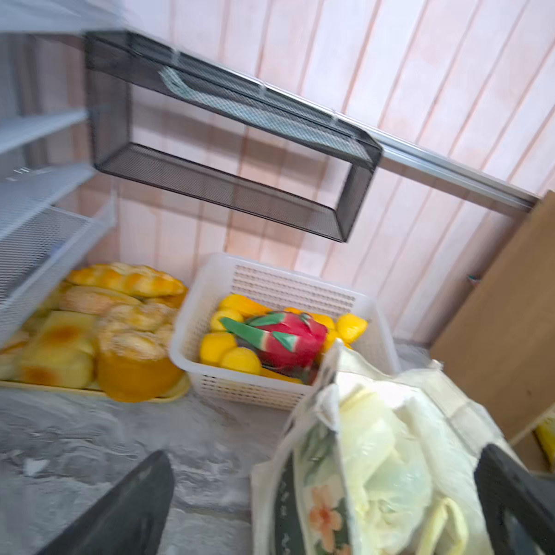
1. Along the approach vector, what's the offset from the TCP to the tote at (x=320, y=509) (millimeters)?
81 mm
